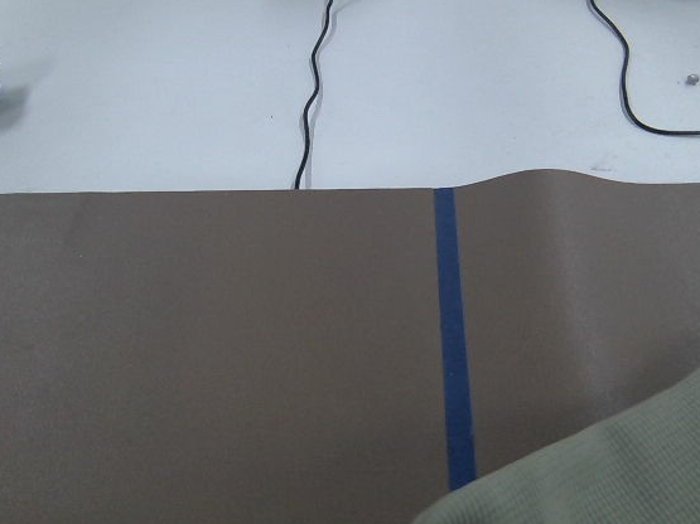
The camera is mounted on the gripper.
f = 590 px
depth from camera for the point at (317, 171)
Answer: 0.462 m.
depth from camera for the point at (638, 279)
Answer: 0.260 m.
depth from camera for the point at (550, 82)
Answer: 0.508 m.
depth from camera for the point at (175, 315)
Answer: 0.267 m.
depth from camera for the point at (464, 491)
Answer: 0.182 m.
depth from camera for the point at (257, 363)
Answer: 0.250 m.
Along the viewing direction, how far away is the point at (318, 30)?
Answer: 0.578 m.
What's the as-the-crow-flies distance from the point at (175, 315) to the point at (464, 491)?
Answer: 0.150 m.
